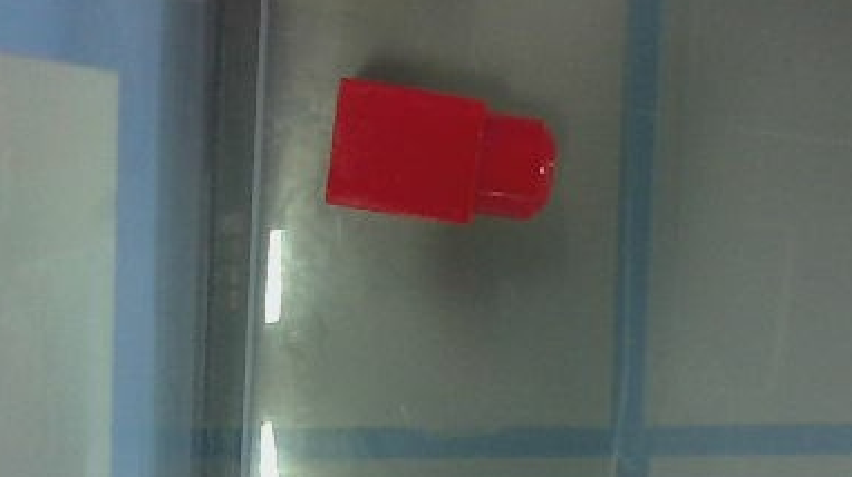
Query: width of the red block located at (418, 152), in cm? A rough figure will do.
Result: Approximately 3 cm.
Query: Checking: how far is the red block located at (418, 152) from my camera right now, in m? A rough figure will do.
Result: That's 0.25 m.
